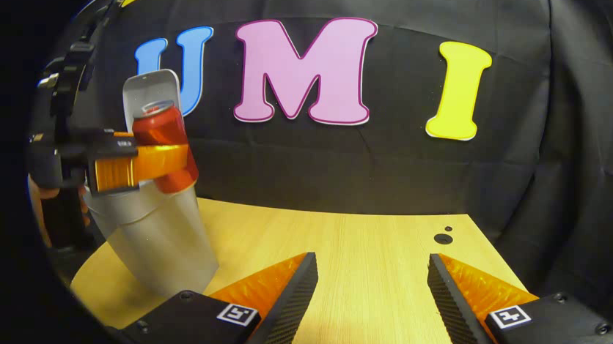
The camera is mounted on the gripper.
<question>I'd like the distance from the camera to the surface at (546,233).</question>
<answer>Roughly 444 mm from the viewpoint.</answer>
<question>the depth at the light wooden table located at (370,239)?</question>
<answer>It's about 593 mm away.</answer>
<question>In three-dimensional space, how far apart are the surface at (298,191) and the surface at (268,163)?</question>
<answer>131 mm or so.</answer>
<question>Distance of the surface at (298,191) from the lens?</question>
<answer>It's about 707 mm away.</answer>
